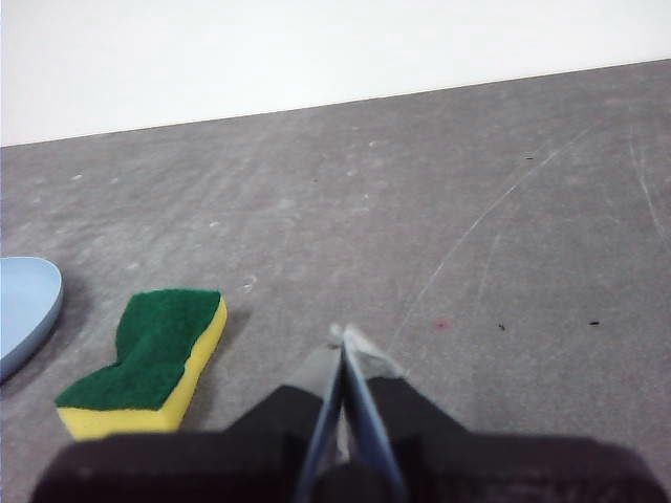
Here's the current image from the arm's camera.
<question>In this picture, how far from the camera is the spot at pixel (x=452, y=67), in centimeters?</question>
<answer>It's roughly 70.7 centimeters from the lens.</answer>
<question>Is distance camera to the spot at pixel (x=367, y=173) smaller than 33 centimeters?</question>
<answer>no</answer>
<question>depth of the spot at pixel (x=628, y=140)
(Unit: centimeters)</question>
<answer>Approximately 47.4 centimeters.</answer>
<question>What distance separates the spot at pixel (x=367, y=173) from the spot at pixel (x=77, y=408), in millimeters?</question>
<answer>It comes to 358 millimeters.</answer>
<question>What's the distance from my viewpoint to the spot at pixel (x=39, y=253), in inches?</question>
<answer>Around 19.2 inches.</answer>
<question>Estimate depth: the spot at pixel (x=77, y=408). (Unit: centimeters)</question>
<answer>Somewhere near 24.6 centimeters.</answer>
